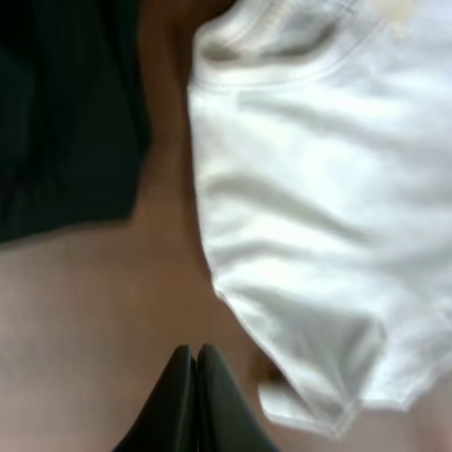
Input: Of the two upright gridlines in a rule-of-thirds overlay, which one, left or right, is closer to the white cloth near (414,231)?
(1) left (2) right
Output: (2)
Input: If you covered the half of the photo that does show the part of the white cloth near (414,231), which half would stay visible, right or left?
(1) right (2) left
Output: (2)
